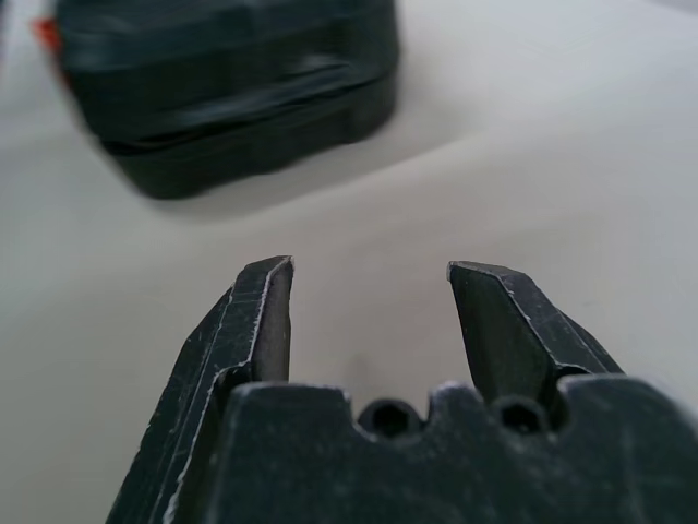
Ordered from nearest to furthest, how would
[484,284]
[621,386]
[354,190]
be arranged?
[621,386] < [484,284] < [354,190]

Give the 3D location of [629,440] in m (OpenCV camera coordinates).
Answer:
(0.036, 0.023, 0.053)

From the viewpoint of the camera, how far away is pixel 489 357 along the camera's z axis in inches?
3.24

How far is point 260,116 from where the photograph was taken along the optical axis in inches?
7.28

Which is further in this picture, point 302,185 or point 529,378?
point 302,185

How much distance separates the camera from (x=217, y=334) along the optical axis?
66 mm

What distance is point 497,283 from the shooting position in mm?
78

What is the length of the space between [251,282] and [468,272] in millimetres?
45

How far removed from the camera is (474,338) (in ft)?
0.295

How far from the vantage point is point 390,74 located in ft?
0.656

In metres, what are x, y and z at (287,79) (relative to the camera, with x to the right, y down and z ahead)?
(-0.023, -0.075, 0.183)

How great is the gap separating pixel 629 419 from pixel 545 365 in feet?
0.039

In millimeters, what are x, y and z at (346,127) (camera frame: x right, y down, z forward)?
(2, -61, 202)

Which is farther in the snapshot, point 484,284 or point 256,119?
point 256,119

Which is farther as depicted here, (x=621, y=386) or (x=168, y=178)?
(x=168, y=178)

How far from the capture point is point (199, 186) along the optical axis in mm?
197

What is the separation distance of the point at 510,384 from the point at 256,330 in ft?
0.142

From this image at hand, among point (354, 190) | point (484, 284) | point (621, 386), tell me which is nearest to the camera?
point (621, 386)

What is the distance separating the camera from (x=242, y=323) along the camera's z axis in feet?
0.220

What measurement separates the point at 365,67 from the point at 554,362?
0.163 m

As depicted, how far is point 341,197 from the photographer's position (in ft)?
0.587

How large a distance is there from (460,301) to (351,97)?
5.02 inches
